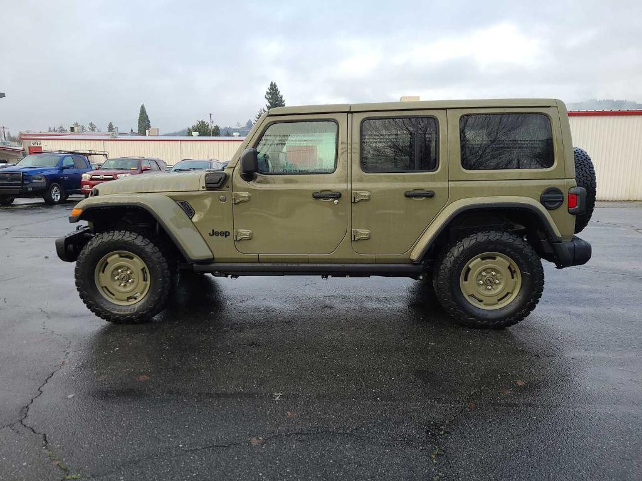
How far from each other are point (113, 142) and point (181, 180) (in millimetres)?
36496

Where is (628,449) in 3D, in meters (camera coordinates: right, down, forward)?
(1.65, 1.12, 2.29)

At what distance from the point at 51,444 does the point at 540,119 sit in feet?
14.4

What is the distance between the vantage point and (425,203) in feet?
12.8

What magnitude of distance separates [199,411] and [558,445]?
2.10 meters

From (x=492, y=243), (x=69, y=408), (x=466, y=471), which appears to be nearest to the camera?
(x=466, y=471)

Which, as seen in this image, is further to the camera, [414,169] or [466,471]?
[414,169]

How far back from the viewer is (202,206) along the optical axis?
13.3 feet

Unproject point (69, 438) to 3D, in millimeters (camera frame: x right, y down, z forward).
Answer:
(-1430, 1124, 2414)

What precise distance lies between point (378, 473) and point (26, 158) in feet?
60.8

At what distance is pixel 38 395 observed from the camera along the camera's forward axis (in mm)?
2873

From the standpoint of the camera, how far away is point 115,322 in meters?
4.14

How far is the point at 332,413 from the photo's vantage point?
8.71 feet

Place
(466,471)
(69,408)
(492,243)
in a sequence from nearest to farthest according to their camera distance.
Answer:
(466,471) → (69,408) → (492,243)

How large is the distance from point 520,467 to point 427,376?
1001 mm

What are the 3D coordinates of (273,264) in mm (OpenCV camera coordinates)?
(-465, 234, 4117)

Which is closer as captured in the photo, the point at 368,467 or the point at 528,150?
the point at 368,467

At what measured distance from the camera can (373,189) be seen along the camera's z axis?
12.8 ft

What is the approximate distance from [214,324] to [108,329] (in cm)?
98

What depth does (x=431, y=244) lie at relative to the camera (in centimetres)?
385

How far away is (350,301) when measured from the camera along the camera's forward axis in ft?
16.0

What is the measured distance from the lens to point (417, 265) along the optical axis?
405 cm

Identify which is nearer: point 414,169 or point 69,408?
point 69,408
